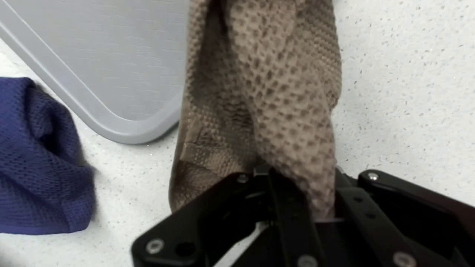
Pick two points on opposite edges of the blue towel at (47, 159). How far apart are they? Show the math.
Actual size ≈ 13.3 cm
Opposite edges: (47, 95), (47, 233)
Apparent size = 233 − 95 = 138 px
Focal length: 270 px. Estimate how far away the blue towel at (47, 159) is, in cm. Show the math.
Depth = focal length × actual size / apparent size = 270 × 13.3 / 138 = 26.0 cm
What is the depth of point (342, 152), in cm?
27.3
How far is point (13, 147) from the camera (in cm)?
24.4
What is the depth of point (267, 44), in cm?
10.9
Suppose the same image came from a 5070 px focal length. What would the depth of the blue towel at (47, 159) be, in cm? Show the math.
Depth = focal length × actual size / apparent size = 5070 × 13.3 / 138 = 488.6 cm
